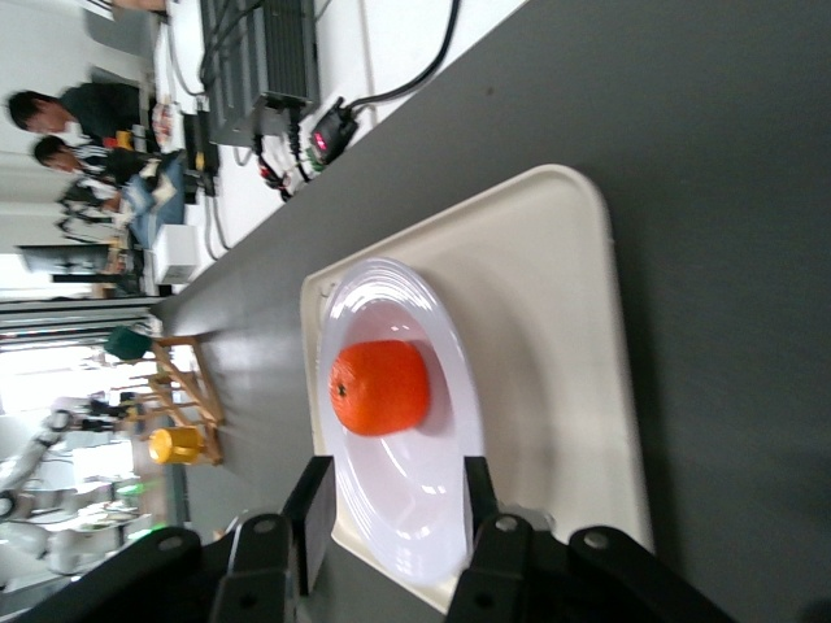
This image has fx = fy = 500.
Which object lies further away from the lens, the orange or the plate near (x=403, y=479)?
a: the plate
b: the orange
a: the plate
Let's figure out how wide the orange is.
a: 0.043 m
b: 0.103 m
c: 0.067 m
c: 0.067 m
